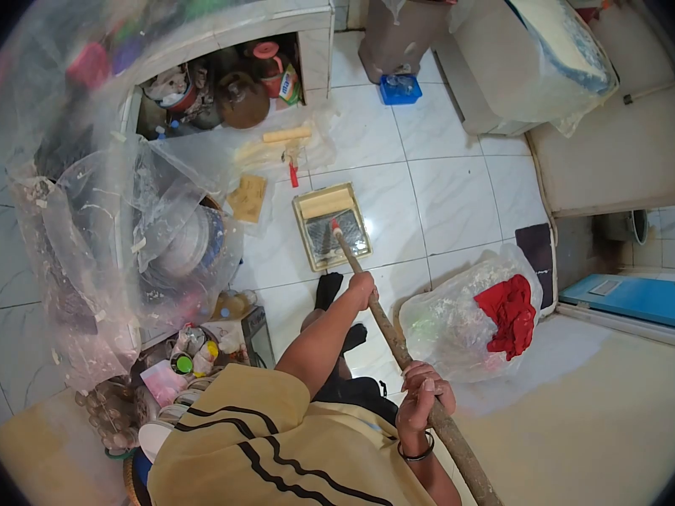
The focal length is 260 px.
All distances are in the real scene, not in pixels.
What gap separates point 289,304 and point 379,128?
0.976m

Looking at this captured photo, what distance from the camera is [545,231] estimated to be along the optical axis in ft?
4.078

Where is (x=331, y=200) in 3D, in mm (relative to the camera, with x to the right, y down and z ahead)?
(-29, -234, 1145)

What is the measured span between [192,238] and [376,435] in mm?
808

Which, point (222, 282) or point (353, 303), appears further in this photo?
point (222, 282)

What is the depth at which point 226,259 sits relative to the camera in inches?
35.36

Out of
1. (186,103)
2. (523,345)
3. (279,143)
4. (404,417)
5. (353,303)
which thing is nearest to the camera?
(404,417)

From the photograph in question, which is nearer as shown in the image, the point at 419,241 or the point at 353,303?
the point at 353,303

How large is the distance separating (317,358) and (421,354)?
0.739 metres

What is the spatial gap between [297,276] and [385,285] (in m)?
0.416

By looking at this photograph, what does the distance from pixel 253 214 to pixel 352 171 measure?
0.517 metres

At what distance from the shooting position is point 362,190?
47.52 inches

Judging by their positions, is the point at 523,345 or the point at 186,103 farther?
the point at 186,103

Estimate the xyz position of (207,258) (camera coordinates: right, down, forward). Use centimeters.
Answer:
(-46.5, 2.1, 85.0)

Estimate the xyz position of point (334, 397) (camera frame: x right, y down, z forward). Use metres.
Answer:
(-0.006, 0.275, 0.439)

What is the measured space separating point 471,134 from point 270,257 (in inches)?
49.79

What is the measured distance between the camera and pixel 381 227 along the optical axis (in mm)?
1218

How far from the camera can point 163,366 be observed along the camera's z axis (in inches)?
29.36

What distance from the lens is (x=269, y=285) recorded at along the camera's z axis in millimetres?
1174

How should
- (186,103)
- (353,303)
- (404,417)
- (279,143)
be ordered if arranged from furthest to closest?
(279,143)
(186,103)
(353,303)
(404,417)

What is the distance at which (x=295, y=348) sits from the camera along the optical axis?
0.382m

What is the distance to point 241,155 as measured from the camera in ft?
3.807

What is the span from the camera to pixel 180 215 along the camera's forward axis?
0.782 meters
